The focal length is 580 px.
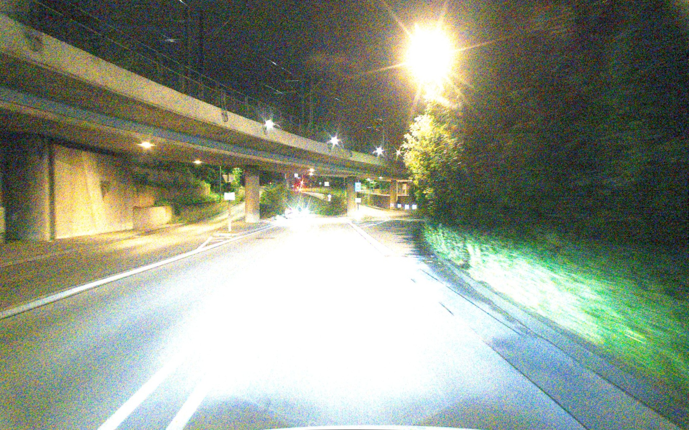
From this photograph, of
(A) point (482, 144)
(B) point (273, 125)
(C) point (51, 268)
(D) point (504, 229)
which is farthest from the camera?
(B) point (273, 125)

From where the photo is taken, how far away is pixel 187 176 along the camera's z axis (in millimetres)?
73797

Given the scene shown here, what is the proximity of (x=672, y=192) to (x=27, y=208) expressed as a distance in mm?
27012

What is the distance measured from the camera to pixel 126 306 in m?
9.21

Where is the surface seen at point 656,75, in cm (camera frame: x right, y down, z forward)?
(299, -127, 565)

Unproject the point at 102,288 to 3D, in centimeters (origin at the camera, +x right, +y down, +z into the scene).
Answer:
(-478, 143, 1117)

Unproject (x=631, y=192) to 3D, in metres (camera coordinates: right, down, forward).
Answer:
(3.11, -0.20, 6.41)

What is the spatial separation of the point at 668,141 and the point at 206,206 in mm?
69309

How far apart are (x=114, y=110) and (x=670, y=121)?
23328mm

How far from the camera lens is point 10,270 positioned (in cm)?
1562

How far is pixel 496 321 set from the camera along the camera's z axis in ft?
27.0

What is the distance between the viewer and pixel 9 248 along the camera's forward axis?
22647 millimetres

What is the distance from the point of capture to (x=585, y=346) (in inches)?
239

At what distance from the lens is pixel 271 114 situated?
42.4 meters

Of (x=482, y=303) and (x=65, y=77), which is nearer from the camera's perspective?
(x=482, y=303)

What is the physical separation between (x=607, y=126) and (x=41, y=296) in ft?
31.5

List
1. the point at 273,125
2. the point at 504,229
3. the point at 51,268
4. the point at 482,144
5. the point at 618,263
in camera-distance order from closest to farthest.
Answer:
1. the point at 618,263
2. the point at 482,144
3. the point at 504,229
4. the point at 51,268
5. the point at 273,125

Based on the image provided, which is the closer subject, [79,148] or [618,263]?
[618,263]

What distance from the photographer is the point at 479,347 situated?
6666mm

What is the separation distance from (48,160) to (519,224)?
2308 centimetres

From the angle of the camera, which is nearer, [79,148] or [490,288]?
[490,288]

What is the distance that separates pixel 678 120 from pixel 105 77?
20073 mm

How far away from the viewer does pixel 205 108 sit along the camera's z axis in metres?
30.8
